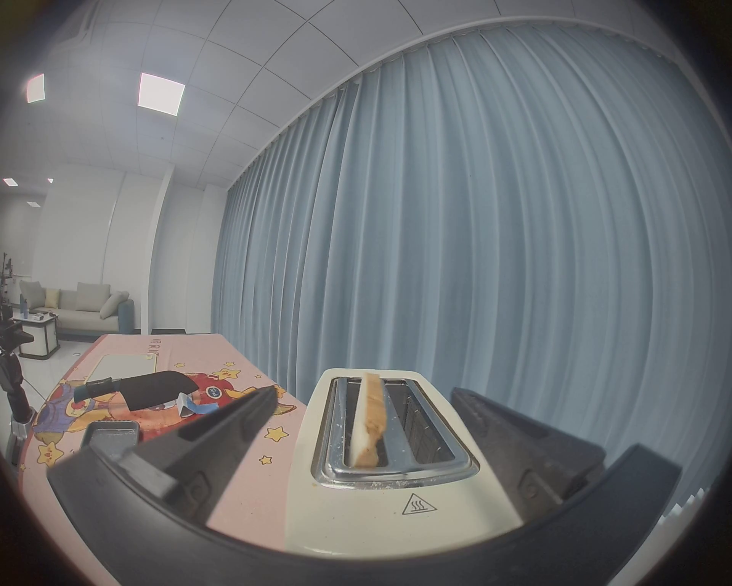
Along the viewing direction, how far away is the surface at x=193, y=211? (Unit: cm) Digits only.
290
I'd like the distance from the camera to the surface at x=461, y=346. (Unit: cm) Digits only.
65
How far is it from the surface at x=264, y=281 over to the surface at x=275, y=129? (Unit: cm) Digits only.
187
